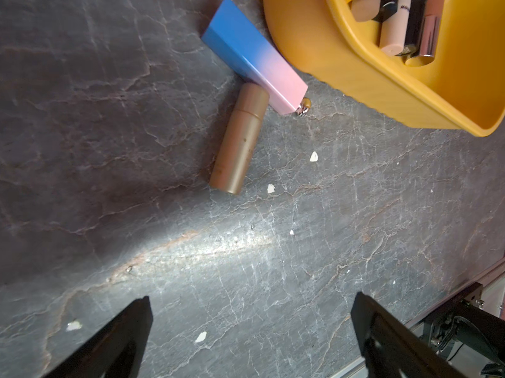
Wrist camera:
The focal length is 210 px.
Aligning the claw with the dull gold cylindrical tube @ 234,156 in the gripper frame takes 0.011 m to the left and 0.045 m up.
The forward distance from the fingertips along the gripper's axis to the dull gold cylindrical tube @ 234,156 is 0.062 m.
